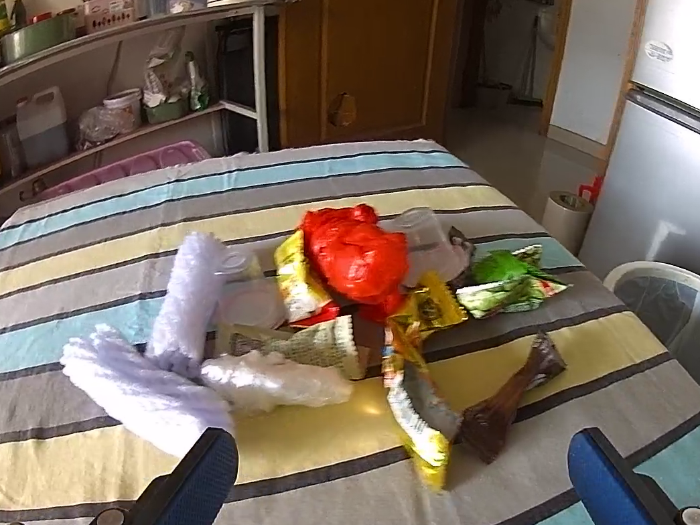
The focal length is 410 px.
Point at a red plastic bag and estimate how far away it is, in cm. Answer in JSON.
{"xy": [362, 260], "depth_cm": 19.5}
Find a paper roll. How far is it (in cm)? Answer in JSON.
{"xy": [567, 211], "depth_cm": 100.6}
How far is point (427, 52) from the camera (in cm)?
137.7
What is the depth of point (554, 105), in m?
2.329
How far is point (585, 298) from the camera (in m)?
0.281
